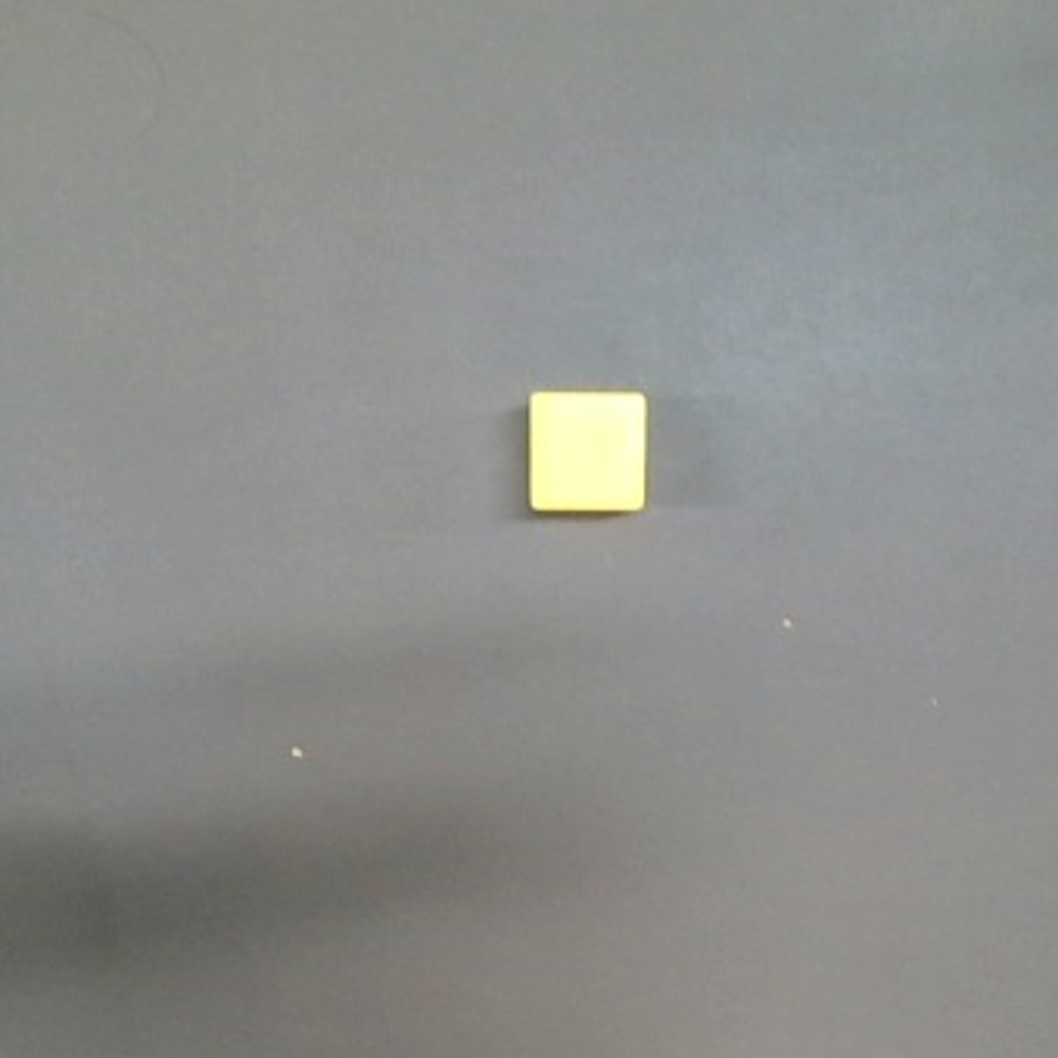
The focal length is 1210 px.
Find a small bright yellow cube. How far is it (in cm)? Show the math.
Position in the image: (586, 434)
Edge pixels: (588, 393), (588, 511)
Span in the image = 511 - 393 = 118 px
Actual span ≈ 5.0 cm
Depth = focal length × actual span / span in the image = 1210 × 5.0 / 118 = 51.3 cm
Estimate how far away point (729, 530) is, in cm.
56.7
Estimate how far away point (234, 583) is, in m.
0.574
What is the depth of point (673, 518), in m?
0.567
